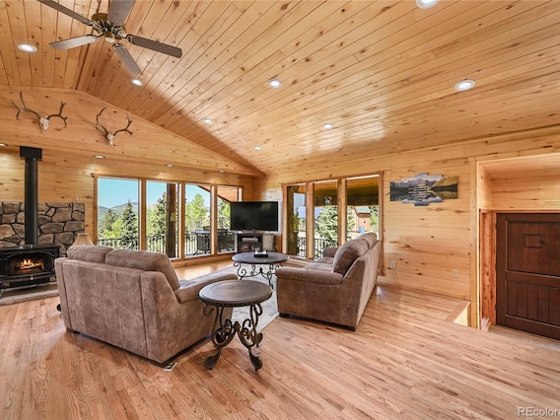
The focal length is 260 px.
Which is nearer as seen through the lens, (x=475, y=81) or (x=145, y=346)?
(x=145, y=346)

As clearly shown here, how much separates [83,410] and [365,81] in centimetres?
405

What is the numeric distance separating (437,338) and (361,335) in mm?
805

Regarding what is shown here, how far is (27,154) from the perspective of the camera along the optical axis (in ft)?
13.6

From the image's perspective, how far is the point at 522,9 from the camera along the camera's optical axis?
2.12 m

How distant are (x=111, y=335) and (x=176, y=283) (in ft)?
2.84

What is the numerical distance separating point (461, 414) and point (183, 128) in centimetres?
578

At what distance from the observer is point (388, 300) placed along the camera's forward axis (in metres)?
4.18

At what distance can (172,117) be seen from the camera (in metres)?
5.06

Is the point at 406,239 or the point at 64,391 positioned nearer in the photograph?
the point at 64,391

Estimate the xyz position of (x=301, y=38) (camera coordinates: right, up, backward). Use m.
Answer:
(0.21, 1.76, -2.71)

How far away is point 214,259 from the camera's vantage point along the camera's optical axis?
7.09 m

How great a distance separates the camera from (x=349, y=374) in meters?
2.29

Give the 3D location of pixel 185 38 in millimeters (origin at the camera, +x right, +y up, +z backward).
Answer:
(-1092, 1968, -2950)

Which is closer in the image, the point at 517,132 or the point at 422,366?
the point at 422,366

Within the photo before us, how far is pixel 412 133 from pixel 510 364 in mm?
3128

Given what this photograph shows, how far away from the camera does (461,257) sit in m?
4.25

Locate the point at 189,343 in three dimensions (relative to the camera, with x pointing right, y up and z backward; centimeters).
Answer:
(-89, -131, -252)

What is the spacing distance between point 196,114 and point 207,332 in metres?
3.75

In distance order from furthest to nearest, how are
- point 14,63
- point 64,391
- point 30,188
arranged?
point 30,188
point 14,63
point 64,391

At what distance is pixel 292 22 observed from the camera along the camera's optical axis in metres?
2.53

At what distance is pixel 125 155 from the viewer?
16.7 feet

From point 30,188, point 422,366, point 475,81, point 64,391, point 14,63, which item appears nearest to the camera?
point 64,391
